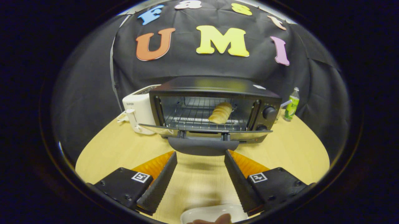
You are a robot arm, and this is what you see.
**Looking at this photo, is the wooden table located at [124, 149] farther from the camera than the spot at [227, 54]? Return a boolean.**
False

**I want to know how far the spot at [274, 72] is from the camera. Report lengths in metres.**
Maybe 0.519 metres.

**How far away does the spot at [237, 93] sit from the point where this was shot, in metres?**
Estimated at 0.200 metres.

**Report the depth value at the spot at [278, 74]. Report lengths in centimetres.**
Maybe 52.0 centimetres.

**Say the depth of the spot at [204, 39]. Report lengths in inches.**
I'd estimate 18.4 inches.

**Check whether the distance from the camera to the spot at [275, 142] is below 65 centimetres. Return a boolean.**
True

